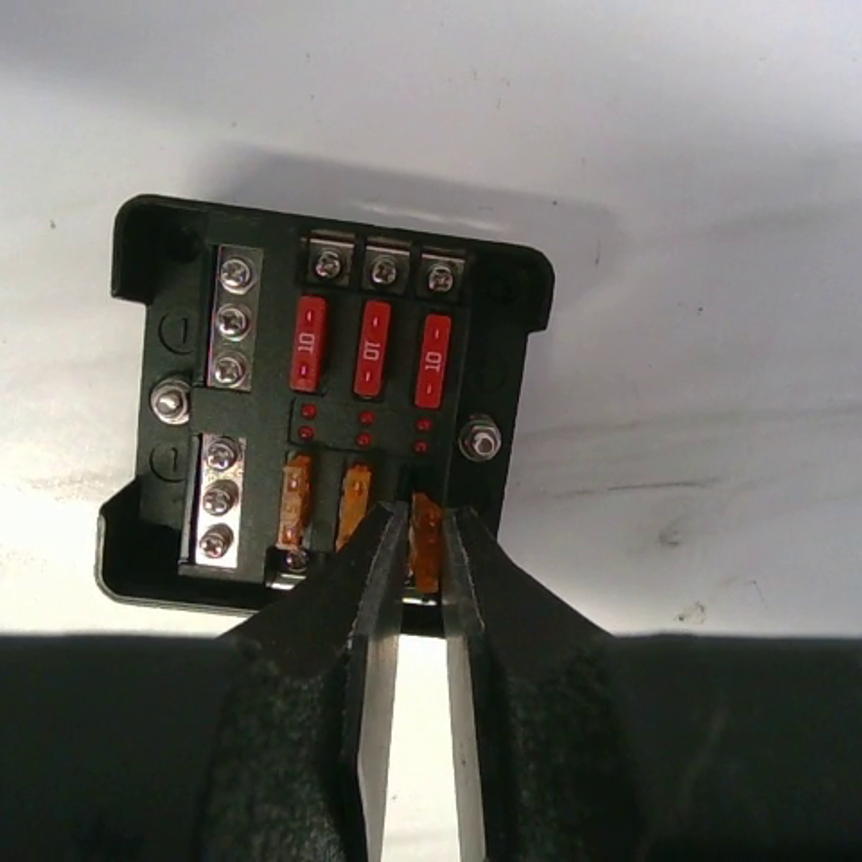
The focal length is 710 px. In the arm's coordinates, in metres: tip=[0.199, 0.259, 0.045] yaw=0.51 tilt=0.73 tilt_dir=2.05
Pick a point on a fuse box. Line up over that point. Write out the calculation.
Fuse box: pixel (327, 404)
Spot straight below the gripper: (409, 518)
Error right in the picture ~ -0.017 m
Error up in the picture ~ 0.025 m
Picture right, in the arm's axes = (cos(yaw), sin(yaw)) = (cos(0.51), sin(0.51)) = (0.873, 0.488)
Picture up, in the arm's axes = (-sin(yaw), cos(yaw)) = (-0.488, 0.873)
Move = error right * picture right + error up * picture up = -0.017 * (0.873, 0.488) + 0.025 * (-0.488, 0.873) = (-0.027, 0.014) m
Target = tip + move = (0.199, 0.259) + (-0.027, 0.014) = (0.172, 0.273) m
Distance to move = sqrt((-0.027)**2 + 0.014**2) = 0.030 m
Lined up to begin with (within 0.02 m)? 0.030 >= 0.02, so no
